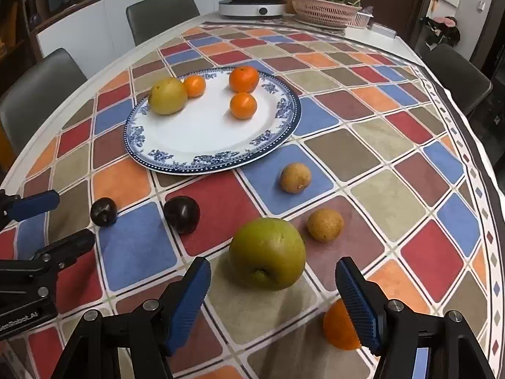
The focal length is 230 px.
Input: which is narrower irl: the yellow-green fruit @ <266, 250> or the dark fruit @ <181, 210>?
Output: dark fruit
Input: Relative to the camera, is the blue-and-white plate @ <201, 138> closer or farther than the yellow-green fruit @ <266, 250>?
Output: farther
Input: I need the yellow-green fruit @ <266, 250> at the dark fruit @ <181, 210>. Do I move it left or right in the picture?
Output: left
Input: Say whether the blue-and-white plate @ <201, 138> appears up or down from the yellow-green fruit @ <266, 250> in the image.
Output: up
Input: in the picture, is the blue-and-white plate @ <201, 138> down or up relative to the dark fruit @ <181, 210>?
Output: up
